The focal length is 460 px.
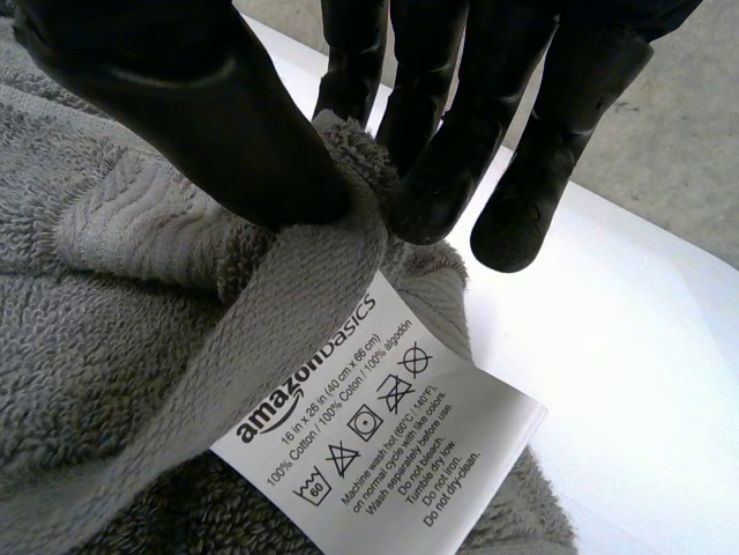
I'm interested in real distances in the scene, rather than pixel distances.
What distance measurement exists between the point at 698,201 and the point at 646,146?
97mm

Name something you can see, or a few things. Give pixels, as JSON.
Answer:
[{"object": "white care label", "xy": [381, 427]}]

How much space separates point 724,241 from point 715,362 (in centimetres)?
38.6

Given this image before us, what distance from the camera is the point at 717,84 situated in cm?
51.9

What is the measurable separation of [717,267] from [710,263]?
11 mm

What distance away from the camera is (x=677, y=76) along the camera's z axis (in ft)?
1.740

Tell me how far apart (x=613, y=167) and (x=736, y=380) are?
1.272 feet

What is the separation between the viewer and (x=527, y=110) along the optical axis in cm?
60.1

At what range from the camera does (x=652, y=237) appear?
1.733 ft

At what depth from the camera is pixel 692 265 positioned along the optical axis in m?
0.483

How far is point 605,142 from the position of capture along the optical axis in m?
0.586

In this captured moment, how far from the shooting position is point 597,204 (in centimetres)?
57.8

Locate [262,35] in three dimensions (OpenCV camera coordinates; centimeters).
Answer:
(-14.3, -33.2, 62.9)

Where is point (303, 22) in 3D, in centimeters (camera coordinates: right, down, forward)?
(-9.3, -37.3, 67.1)

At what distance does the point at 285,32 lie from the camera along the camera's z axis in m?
0.686
